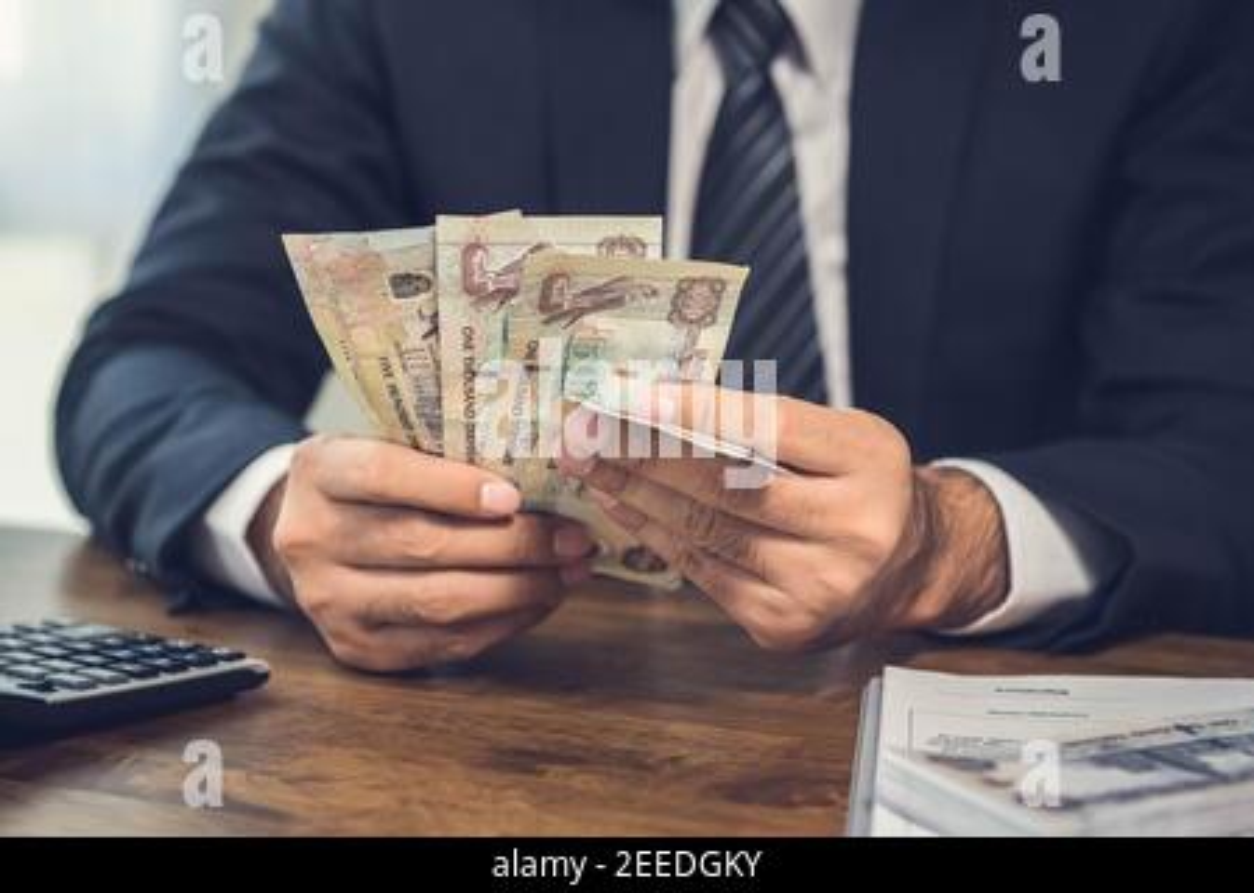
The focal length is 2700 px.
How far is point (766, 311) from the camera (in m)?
1.448
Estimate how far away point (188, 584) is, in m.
1.220
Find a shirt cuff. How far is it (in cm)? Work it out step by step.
Location: (1040, 553)
Opposite edges: (990, 464), (1062, 606)
Size in pixels = sqrt((1062 - 990)^2 + (606 - 464)^2) = 159 px
Actual size: about 7.0 cm
Depth = focal length * actual size / size in pixels = 2700 * 7.0 / 159 = 118.9 cm
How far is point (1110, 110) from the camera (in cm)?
139.8
